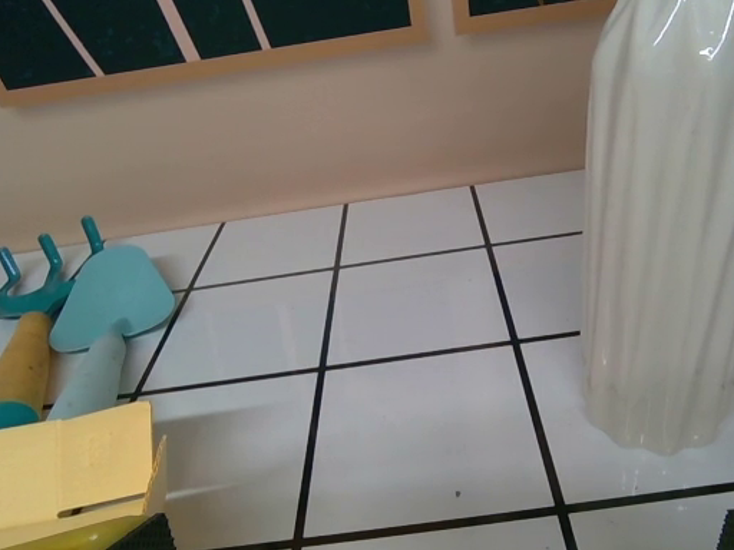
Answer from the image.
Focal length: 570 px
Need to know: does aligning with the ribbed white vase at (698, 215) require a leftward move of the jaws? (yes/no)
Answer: no
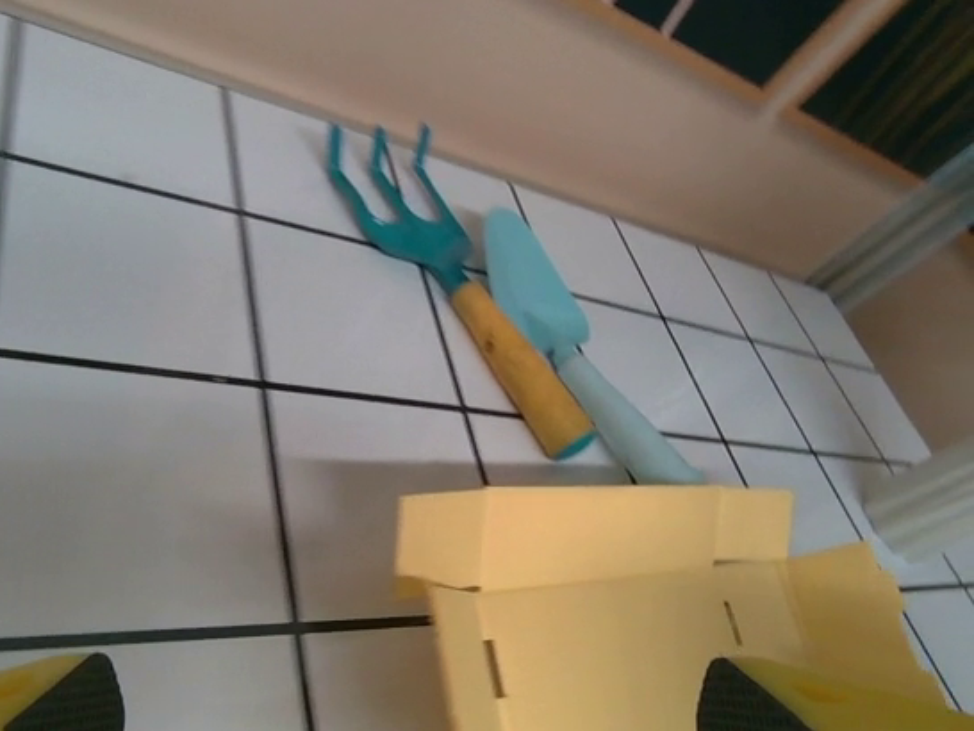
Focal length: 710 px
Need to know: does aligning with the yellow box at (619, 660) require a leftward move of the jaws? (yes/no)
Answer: no
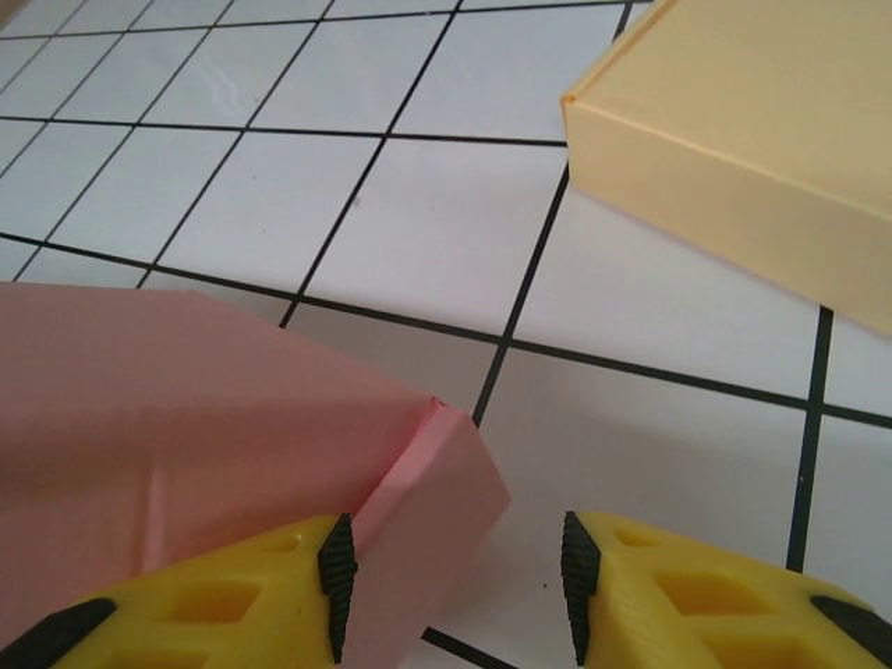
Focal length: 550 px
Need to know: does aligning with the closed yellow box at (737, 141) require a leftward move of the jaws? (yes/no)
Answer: no
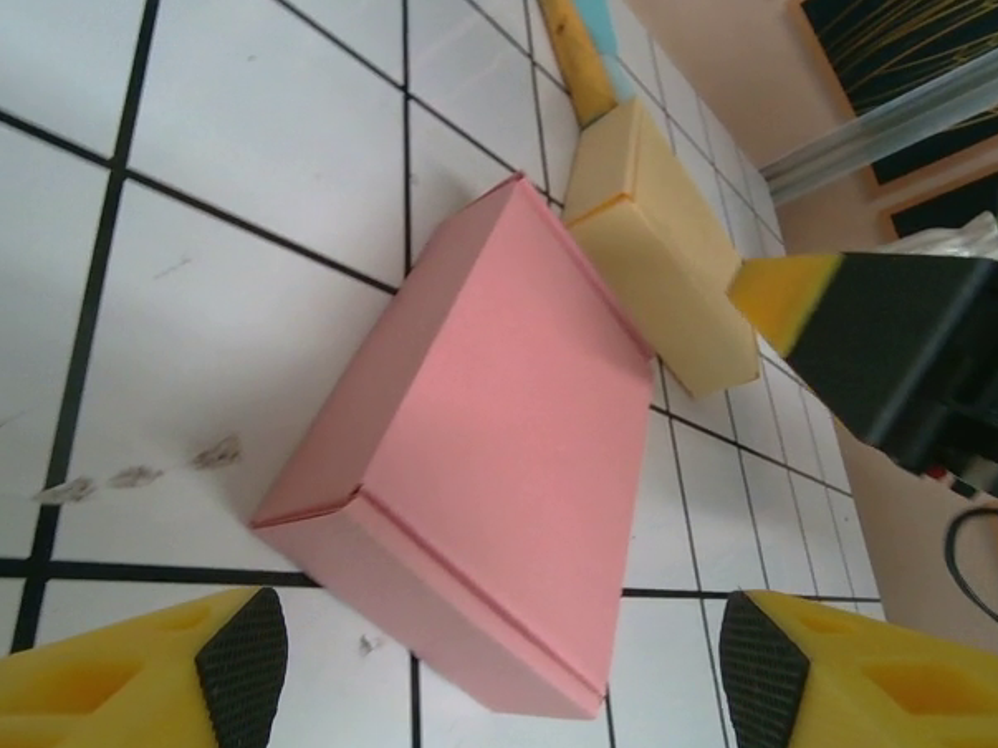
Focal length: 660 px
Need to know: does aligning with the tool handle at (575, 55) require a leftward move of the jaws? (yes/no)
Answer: no
